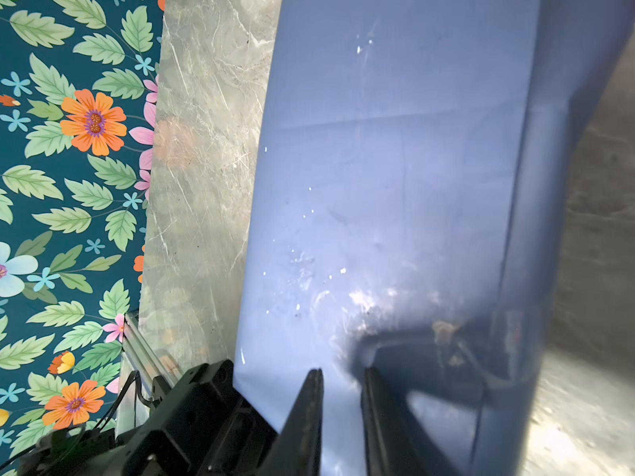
I want to know how far the point at [327, 88] is from the camera.

11.2cm

Which one's further back, the point at [458, 234] or the point at [213, 436]?

the point at [213, 436]

How far back from the lens is the point at [326, 73]?

11.2cm

